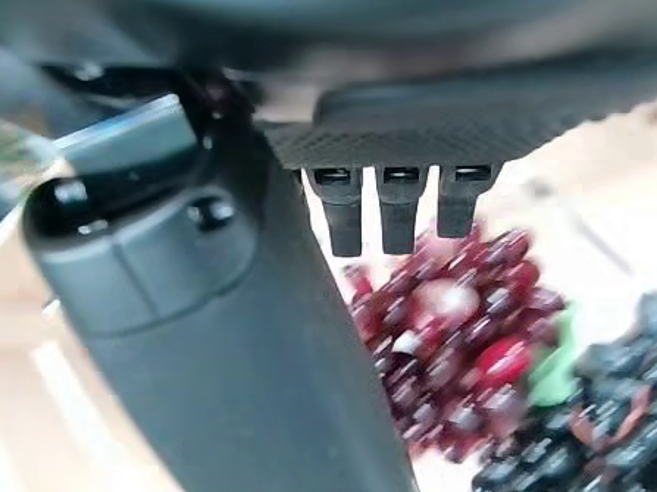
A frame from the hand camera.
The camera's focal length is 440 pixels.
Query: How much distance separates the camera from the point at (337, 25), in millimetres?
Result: About 45mm
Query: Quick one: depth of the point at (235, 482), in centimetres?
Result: About 5.8cm
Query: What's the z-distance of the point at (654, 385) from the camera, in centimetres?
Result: About 18.0cm
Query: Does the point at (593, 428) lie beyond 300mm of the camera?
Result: Nope
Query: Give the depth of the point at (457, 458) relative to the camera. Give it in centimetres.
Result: About 19.8cm
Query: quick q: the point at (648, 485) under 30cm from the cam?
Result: Yep
